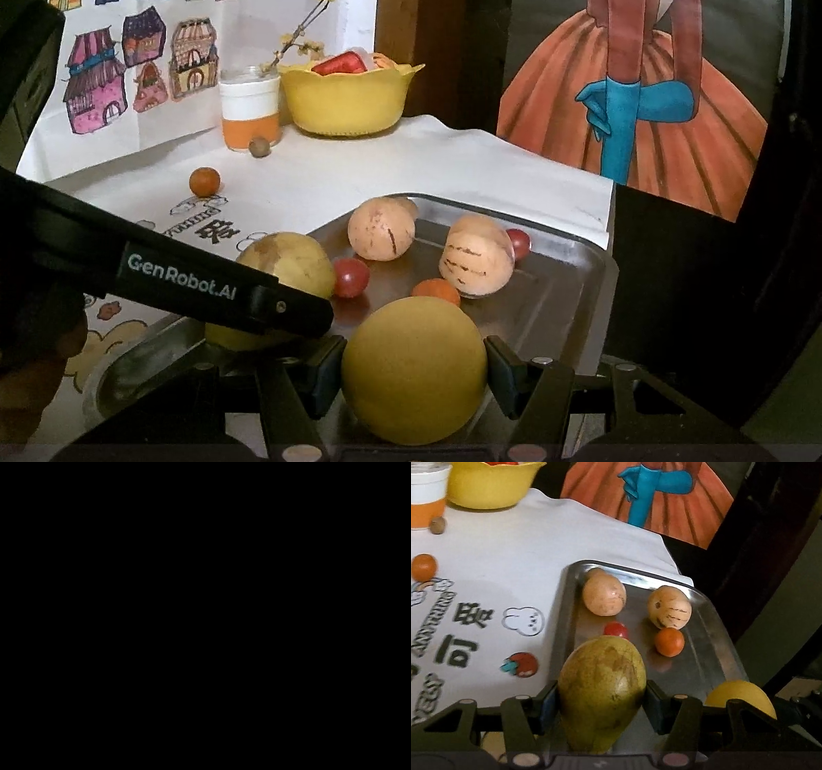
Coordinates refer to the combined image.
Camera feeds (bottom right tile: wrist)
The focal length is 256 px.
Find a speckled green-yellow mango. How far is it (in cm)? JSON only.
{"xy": [603, 692], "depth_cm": 11.8}
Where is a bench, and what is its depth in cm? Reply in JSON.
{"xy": [502, 564], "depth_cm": 29.2}
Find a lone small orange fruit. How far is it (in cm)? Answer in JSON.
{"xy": [423, 566], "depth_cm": 21.3}
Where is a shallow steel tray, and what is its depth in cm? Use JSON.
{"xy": [712, 623], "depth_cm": 31.5}
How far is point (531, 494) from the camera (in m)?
0.502
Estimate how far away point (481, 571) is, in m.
0.270
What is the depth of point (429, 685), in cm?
15.3
